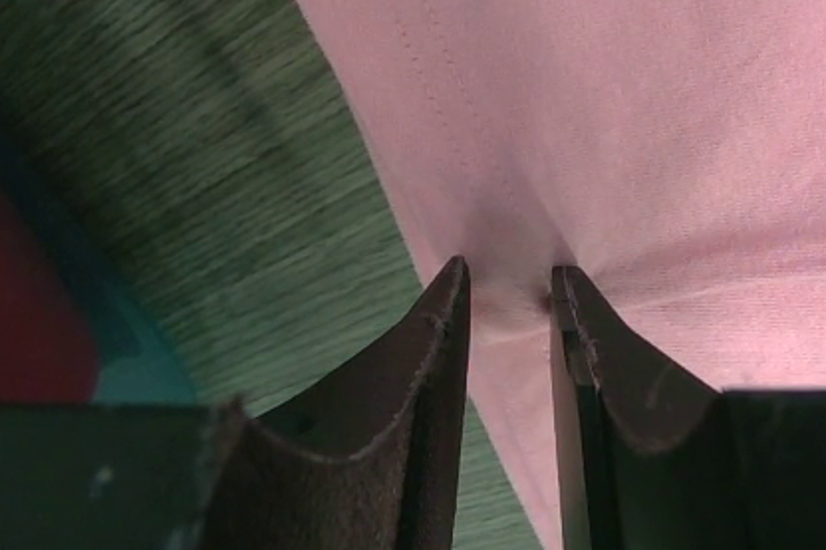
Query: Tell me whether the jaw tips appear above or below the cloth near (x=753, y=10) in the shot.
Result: Below.
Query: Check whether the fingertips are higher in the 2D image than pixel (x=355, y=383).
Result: Yes.
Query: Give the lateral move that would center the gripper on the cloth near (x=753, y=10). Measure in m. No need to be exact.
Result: 0.04 m right.
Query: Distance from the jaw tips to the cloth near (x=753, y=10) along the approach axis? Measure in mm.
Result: About 20 mm.
